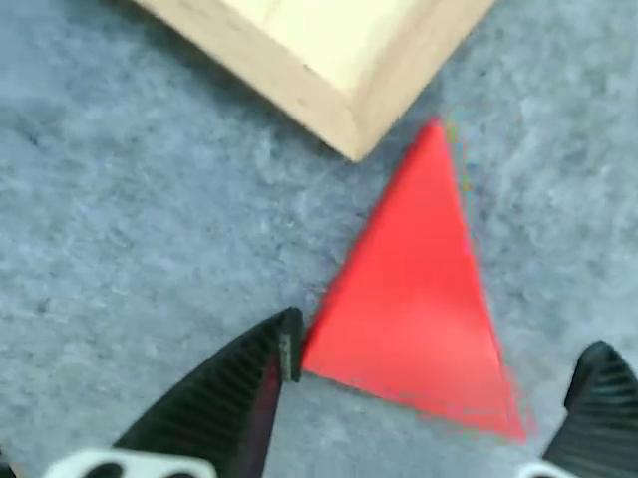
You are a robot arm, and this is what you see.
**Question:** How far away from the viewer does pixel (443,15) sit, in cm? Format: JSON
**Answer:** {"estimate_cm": 7.9}

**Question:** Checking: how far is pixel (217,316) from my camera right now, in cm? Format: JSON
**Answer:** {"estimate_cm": 11.6}

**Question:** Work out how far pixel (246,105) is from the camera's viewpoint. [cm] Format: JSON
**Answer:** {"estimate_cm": 9.4}

